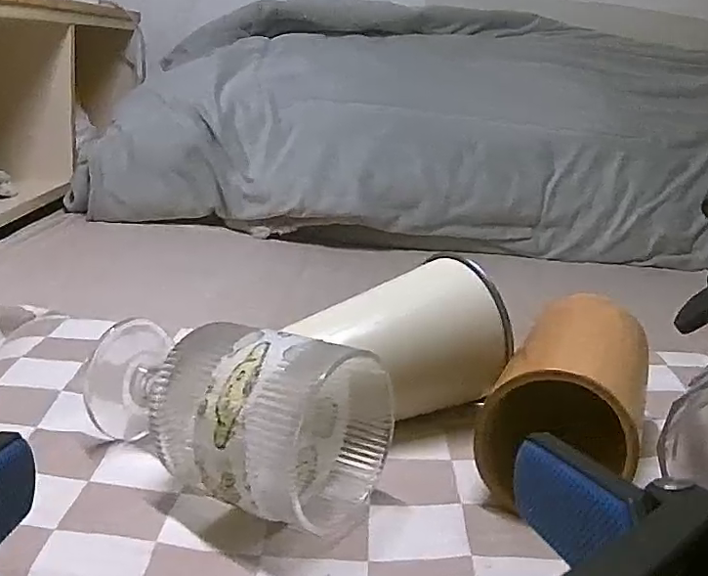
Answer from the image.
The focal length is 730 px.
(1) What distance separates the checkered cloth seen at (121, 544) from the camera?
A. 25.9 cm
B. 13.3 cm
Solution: A
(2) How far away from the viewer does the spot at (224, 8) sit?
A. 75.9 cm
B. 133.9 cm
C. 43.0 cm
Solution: B
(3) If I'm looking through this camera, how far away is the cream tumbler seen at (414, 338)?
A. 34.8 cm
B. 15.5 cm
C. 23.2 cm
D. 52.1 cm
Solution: A
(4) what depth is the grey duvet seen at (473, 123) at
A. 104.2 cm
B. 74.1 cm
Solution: A
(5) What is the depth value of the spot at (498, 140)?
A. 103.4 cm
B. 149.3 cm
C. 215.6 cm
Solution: A
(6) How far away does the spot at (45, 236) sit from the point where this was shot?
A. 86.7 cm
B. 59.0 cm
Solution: A
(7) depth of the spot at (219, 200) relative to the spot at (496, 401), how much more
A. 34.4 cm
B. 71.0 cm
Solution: B
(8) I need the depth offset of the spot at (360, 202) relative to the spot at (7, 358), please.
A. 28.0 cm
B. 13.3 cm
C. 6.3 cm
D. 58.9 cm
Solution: D
